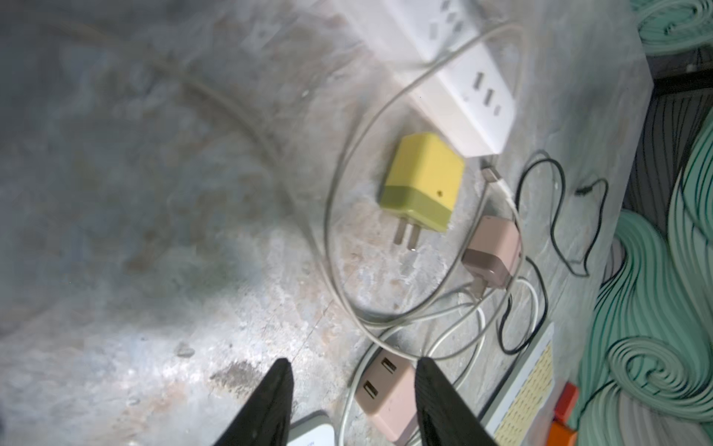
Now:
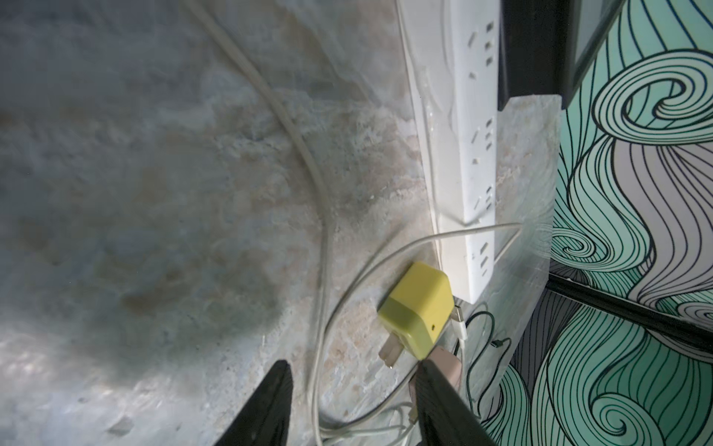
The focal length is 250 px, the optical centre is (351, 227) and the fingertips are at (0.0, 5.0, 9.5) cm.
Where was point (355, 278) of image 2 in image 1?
[333, 182]
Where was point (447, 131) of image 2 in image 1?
out of view
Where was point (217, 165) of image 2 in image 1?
[126, 133]
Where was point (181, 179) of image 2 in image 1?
[106, 158]
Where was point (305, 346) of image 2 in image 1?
[313, 259]
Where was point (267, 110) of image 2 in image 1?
[136, 62]
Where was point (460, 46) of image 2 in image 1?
out of view
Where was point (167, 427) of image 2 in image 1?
[221, 346]
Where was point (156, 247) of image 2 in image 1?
[122, 219]
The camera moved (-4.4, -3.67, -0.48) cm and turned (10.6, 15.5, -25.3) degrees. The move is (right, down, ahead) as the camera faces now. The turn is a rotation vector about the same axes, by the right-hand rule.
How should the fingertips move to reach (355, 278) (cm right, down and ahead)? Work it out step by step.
In image 1: (333, 182)
Lens distortion: small
Without the rotation = (333, 182) rotated by (-10.6, -15.5, 25.3) degrees = (277, 208)
Parallax in x = 277 − 355 = -78 px
Pixels from centre = 277 − 351 = -74 px
Depth = (focal length × move right − pixels from centre × move ahead) ÷ parallax = (250 × (-4.4) − (-74) × (-0.48)) ÷ (-78) = (-1100 − 35.52) ÷ (-78) = -1135.52 ÷ (-78) = 14.6 cm
Right of the camera ≈ 0.2 cm
Down from the camera ≈ 2.8 cm
Offset = (right, down, depth) − fingertips = (0.2, 2.8, 14.6) − (0.0, 5.0, 9.5) = (0.2, -2.2, 5.1) cm
Between the fingers? no
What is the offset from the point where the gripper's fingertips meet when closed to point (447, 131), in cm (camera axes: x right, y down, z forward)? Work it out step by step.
In image 1: out of view, so can't triangulate
Depth ≈ 13.0 cm
Right of the camera ≈ 5.0 cm
Down from the camera ≈ -4.7 cm
Offset = (right, down, depth) − fingertips = (5.0, -4.7, 13.0) − (0.0, 5.0, 9.5) = (5.0, -9.7, 3.5) cm
Between the fingers? no
